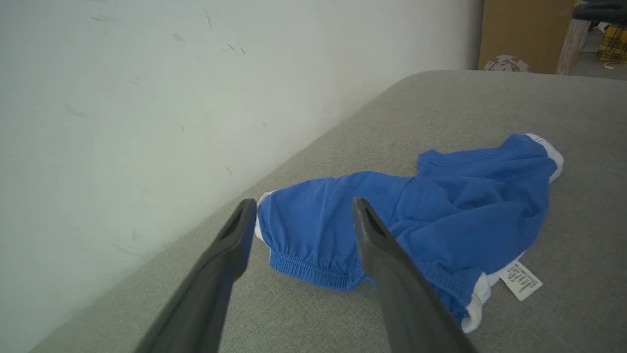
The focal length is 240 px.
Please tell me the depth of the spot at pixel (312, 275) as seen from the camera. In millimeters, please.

About 223 millimeters.

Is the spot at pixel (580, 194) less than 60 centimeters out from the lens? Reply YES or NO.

YES

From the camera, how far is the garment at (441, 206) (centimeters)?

About 21.0 centimeters.

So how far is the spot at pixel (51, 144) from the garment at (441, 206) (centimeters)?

Roughly 54.0 centimeters in a straight line.

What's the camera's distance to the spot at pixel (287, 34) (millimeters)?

Its depth is about 508 millimeters.

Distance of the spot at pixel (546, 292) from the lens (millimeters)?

Estimated at 189 millimeters.

